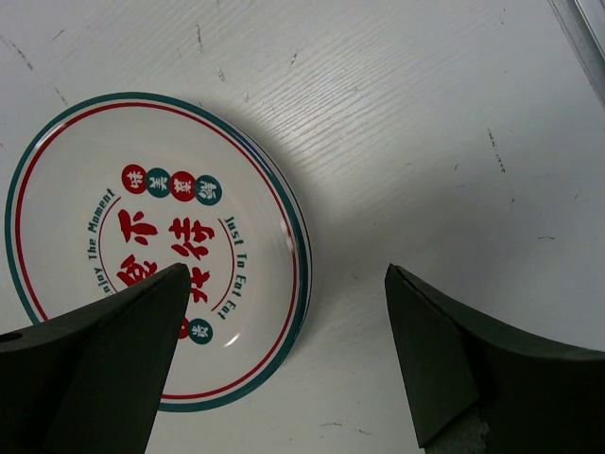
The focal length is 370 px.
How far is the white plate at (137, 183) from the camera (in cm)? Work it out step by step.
Real size ≈ 19.6 cm
Opposite edges: (25, 151), (296, 335)
Apparent size = √((296 − 25)² + (335 − 151)²) = 328 px
Distance = focal length × real size / apparent size = 370 × 19.6 / 328 = 22.1 cm
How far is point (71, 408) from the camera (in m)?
0.074
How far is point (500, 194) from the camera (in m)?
0.209
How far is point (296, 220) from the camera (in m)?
0.199
